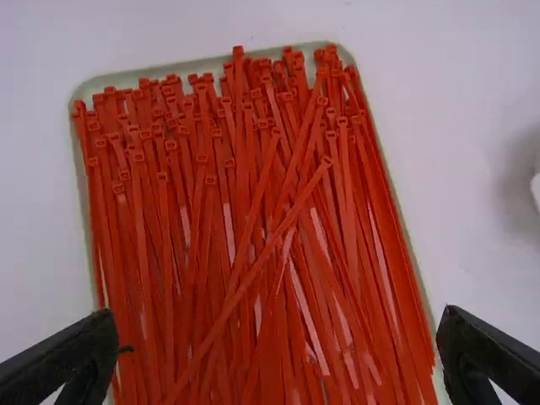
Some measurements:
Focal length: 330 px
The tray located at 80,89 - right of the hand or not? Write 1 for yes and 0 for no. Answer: 0
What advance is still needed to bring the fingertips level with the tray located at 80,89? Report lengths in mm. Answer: 235 millimeters.
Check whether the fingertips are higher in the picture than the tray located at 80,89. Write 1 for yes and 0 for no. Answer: 0.
